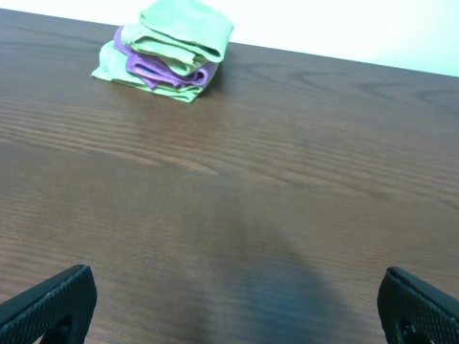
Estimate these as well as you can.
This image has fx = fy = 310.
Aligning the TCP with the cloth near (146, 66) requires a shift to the left.
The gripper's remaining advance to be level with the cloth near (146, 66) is 13.1 inches.
